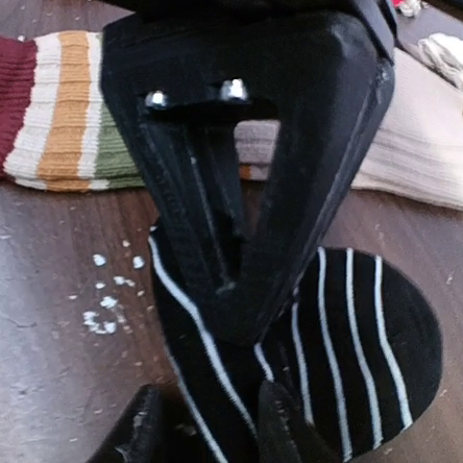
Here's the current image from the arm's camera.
[request] If this photo were printed on thin paper and held up to a light, would the white crumbs at (106, 301) look to the left or right of the beige banded sock at (33, 108) when seen from the front?
Options: right | left
[reply] right
[request] In the camera's view, which way would the beige banded sock at (33, 108) need to slide to line up with the white crumbs at (106, 301): left or right?
Options: right | left
[reply] right
[request] Discarding the one that sits higher in the picture, which of the white crumbs at (106, 301) or the beige banded sock at (33, 108) is kept?
Options: the white crumbs | the beige banded sock
[reply] the white crumbs
